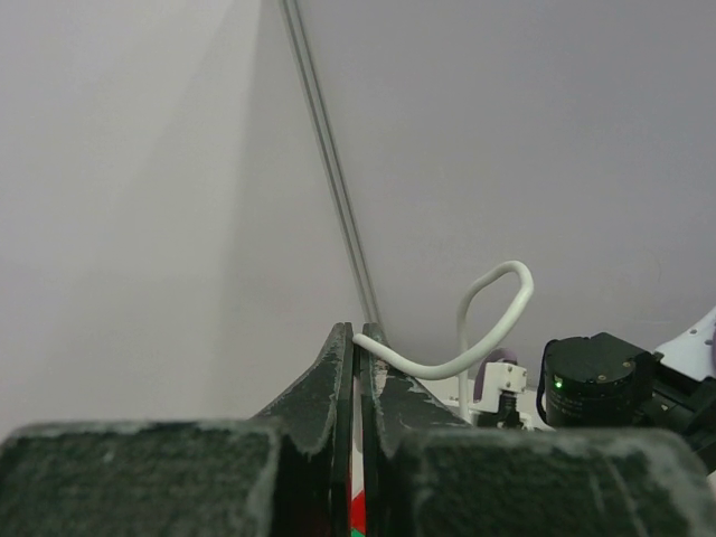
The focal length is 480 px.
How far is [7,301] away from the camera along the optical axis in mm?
597

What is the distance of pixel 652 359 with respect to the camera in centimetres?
32.6

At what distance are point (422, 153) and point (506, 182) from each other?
171mm

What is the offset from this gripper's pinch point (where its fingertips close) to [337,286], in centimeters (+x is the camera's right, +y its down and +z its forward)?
(-4.7, 2.3, 96.1)

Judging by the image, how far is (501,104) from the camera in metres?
0.814

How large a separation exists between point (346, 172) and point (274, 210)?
20.1cm

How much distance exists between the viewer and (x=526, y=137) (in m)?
0.818

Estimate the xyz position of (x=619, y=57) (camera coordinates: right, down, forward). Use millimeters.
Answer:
(381, -308, 694)

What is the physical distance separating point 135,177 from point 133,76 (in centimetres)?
14.8

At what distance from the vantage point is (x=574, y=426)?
0.314m

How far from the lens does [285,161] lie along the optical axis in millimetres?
963

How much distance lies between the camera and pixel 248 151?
2.921 ft

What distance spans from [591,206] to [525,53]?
0.275 m

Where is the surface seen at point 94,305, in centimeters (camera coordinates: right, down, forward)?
(-37.1, 5.3, 68.1)

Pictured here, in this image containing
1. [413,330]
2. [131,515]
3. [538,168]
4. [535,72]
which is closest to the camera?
[131,515]

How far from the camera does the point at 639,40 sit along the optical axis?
2.204 feet

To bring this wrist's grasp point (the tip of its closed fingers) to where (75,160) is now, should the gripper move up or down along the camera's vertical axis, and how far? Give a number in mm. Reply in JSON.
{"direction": "up", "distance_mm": 165}

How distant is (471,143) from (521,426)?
68.8 centimetres

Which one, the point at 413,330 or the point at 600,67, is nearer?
the point at 600,67

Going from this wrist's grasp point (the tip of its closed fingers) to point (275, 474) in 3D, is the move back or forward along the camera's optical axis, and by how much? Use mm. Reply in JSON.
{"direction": "back", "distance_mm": 116}

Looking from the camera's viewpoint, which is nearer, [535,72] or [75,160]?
[75,160]

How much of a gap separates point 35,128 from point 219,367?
45.7cm

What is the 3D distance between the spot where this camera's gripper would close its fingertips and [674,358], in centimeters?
34.3

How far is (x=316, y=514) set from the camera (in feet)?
0.175

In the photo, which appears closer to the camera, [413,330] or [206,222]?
[206,222]

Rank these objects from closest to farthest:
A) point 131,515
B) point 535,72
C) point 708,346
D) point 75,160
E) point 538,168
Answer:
point 131,515, point 708,346, point 75,160, point 535,72, point 538,168

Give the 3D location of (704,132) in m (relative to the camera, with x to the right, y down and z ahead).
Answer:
(0.497, -0.195, 0.680)
